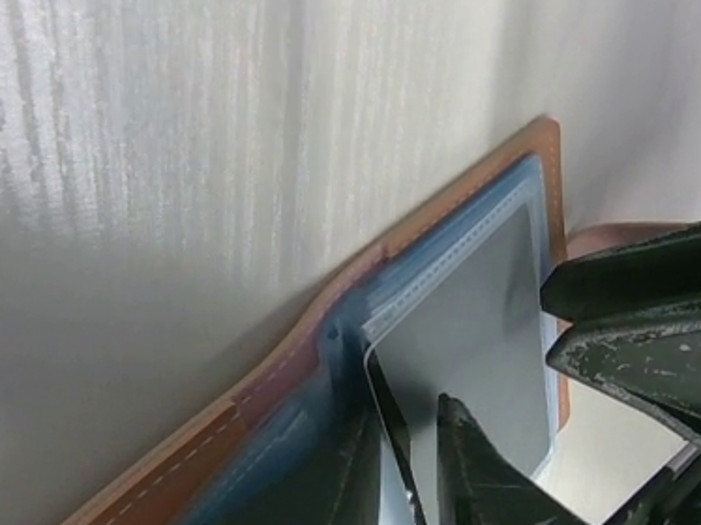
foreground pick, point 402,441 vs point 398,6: point 398,6
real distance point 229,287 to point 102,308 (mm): 21
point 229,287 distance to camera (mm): 118
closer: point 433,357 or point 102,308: point 102,308
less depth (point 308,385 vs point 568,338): point 308,385
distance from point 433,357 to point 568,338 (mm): 30
